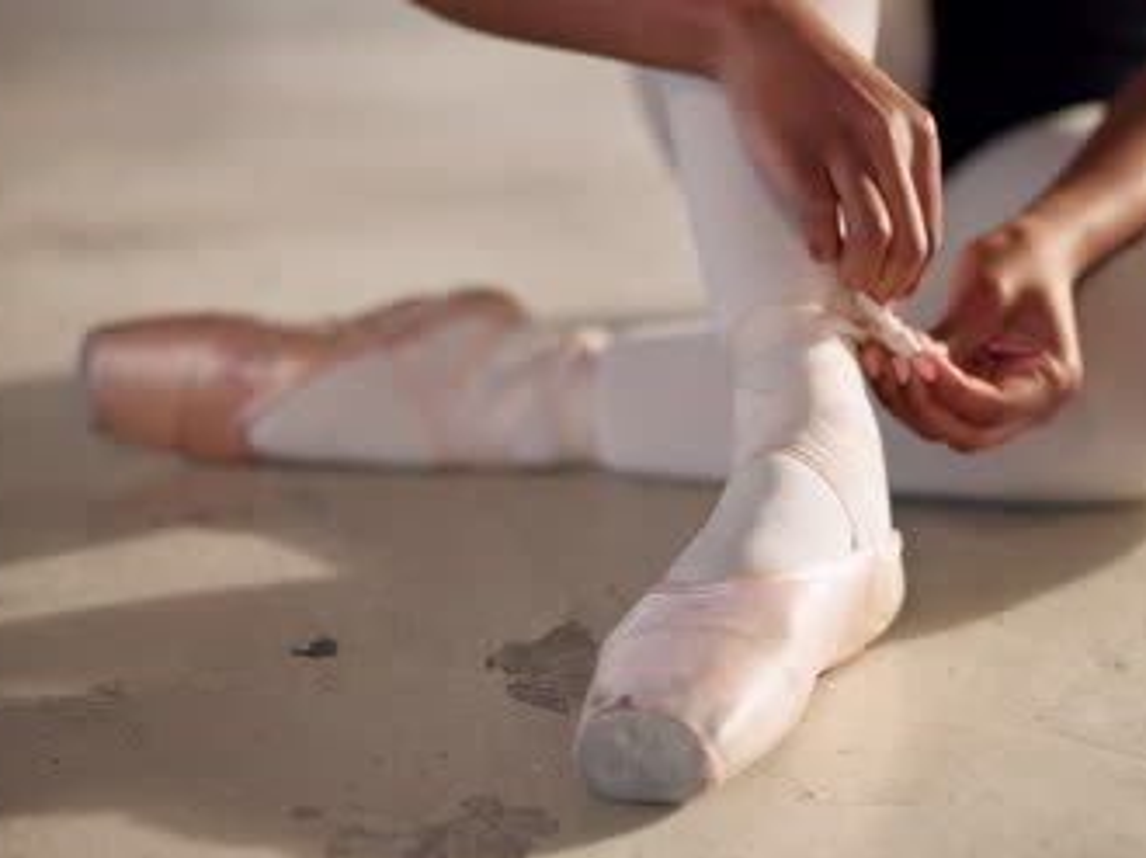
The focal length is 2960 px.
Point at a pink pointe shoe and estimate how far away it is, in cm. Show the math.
Pixel: (279, 363)
Opposite edges: (85, 390), (588, 342)
Size in pixels = √((588 − 85)² + (390 − 342)²) = 505 px
Actual size ≈ 29.0 cm
Depth = focal length × actual size ÷ size in pixels = 2960 × 29.0 ÷ 505 = 170.0 cm
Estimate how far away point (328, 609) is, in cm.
150.8
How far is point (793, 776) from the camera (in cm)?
134.6
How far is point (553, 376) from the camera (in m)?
1.67
